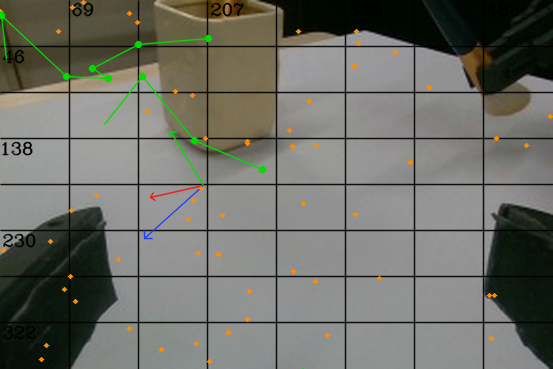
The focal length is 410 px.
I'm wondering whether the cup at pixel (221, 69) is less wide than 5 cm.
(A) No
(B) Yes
(A)
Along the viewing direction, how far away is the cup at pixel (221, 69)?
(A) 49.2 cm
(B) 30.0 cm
(B)
